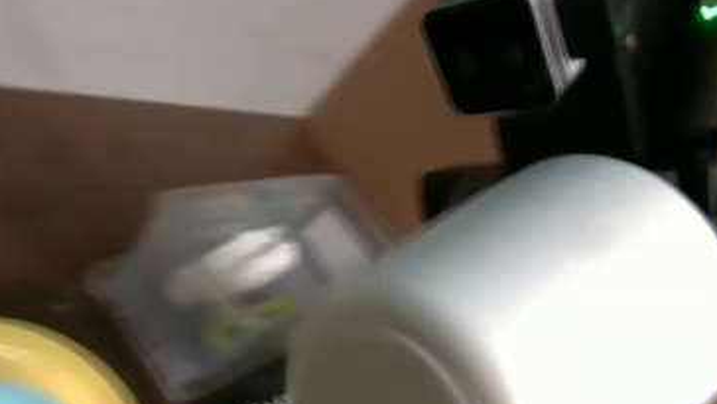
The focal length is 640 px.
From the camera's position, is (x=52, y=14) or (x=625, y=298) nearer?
(x=625, y=298)

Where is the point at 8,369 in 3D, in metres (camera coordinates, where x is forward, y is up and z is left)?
(0.402, -0.110, 0.230)

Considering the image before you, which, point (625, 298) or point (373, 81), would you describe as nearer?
point (625, 298)

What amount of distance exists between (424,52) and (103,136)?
0.52 m

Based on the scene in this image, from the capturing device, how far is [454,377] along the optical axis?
0.10 metres

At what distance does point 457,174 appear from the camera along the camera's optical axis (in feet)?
0.76

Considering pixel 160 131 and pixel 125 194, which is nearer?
pixel 125 194

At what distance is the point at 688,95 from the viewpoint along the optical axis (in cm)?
25.1

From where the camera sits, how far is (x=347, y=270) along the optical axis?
740mm

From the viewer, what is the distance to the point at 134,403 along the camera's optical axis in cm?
44.6

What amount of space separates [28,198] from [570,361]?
53.3 centimetres

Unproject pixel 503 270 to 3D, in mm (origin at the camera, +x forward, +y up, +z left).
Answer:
(112, -12, -25)

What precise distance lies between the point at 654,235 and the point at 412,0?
93.8 centimetres

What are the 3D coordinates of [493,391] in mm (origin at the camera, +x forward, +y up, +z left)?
(97, -29, -21)

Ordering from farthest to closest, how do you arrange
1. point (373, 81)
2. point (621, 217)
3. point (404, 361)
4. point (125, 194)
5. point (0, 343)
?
point (373, 81), point (125, 194), point (0, 343), point (621, 217), point (404, 361)

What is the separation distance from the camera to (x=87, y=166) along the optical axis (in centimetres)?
61.9

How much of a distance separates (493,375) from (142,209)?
0.59 m

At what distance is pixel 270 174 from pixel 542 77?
0.70 metres

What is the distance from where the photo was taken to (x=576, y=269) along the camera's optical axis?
0.382 ft

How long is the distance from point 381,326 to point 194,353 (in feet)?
1.51

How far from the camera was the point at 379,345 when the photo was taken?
0.11m

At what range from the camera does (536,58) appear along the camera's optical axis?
203mm

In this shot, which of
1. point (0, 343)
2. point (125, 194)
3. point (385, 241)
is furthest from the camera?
point (385, 241)
